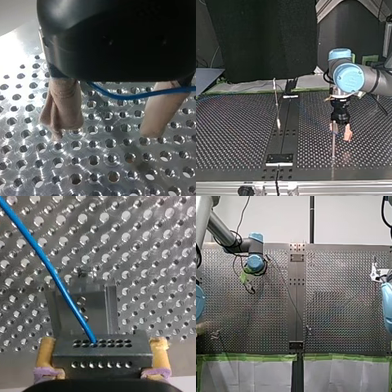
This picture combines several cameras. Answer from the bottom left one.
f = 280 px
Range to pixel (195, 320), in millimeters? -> 325mm
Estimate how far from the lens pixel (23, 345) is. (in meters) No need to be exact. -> 0.33m
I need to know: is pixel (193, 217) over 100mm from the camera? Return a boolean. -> true
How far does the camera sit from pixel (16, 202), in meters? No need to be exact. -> 0.25m
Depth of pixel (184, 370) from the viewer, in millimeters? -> 366mm
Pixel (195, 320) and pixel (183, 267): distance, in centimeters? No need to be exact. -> 7cm
